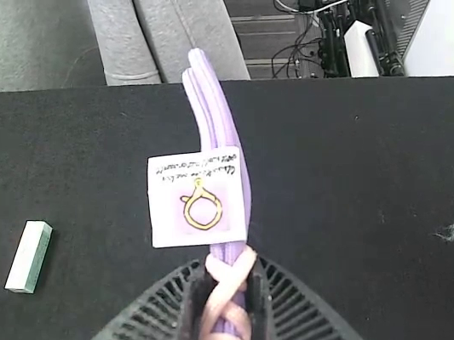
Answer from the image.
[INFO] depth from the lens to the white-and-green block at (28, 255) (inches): 13.1
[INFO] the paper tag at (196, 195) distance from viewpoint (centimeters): 13.1
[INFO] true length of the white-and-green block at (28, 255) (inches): 2.5
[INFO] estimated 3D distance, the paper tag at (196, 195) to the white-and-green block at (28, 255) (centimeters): 27.0
